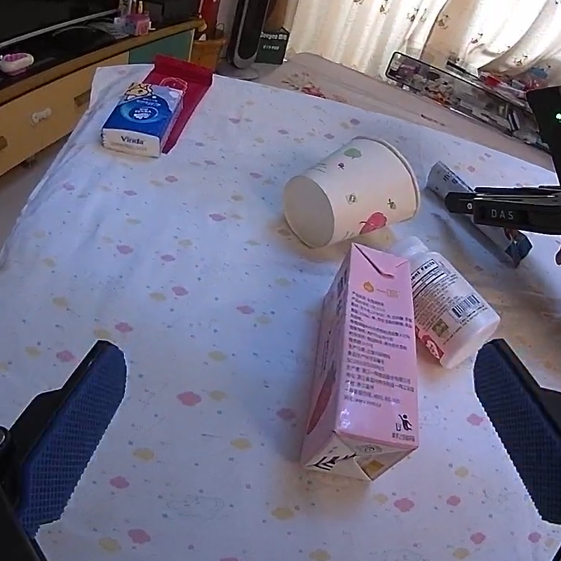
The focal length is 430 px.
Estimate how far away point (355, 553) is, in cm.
15.4
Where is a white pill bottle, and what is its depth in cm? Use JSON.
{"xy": [456, 319], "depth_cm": 23.1}
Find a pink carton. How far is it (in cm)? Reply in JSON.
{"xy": [362, 417], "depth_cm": 16.0}
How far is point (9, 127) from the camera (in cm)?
109.1
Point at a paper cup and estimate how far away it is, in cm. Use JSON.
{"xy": [362, 189], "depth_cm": 28.9}
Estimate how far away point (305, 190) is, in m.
0.29
